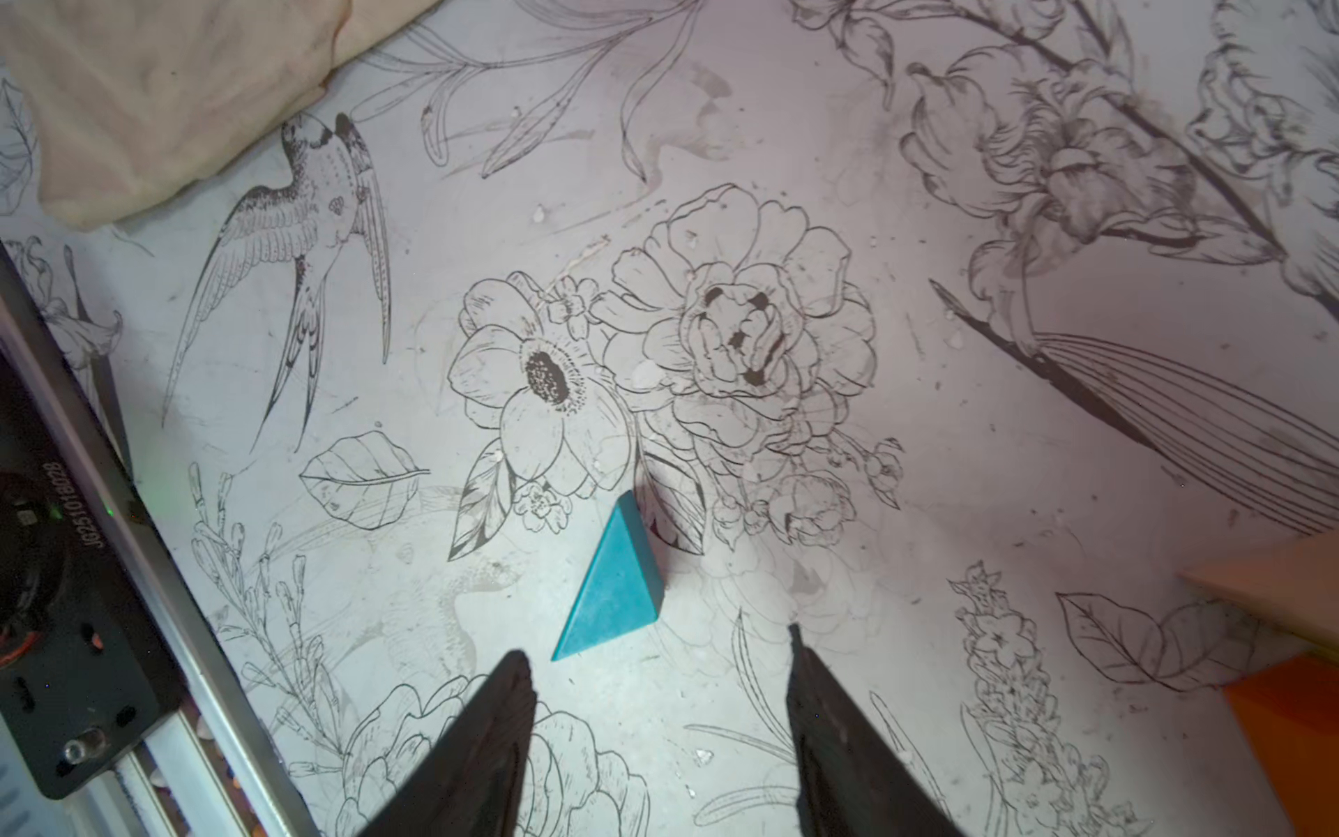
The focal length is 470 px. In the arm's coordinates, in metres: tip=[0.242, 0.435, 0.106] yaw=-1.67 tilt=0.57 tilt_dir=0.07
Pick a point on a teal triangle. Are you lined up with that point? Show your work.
Teal triangle: pixel (621, 594)
Going straight down, the gripper lands at: (686, 570)
Gap right in the image ~ -0.021 m
Gap up in the image ~ -0.002 m
Image right, in the arm's axes = (cos(yaw), sin(yaw)) = (cos(-1.67), sin(-1.67)) = (-0.099, -0.995)
Image up, in the arm's axes = (-sin(yaw), cos(yaw)) = (0.995, -0.099)
Move = gap right * image right + gap up * image up = -0.021 * (-0.099, -0.995) + (-0.002) * (0.995, -0.099) = (0.000, 0.021) m
Target = tip + move = (0.242, 0.435) + (0.000, 0.021) = (0.242, 0.456) m
Length of the move = sqrt(0.000**2 + 0.021**2) = 0.021 m
Lined up (within 0.02 m)? 0.021 >= 0.02, so no
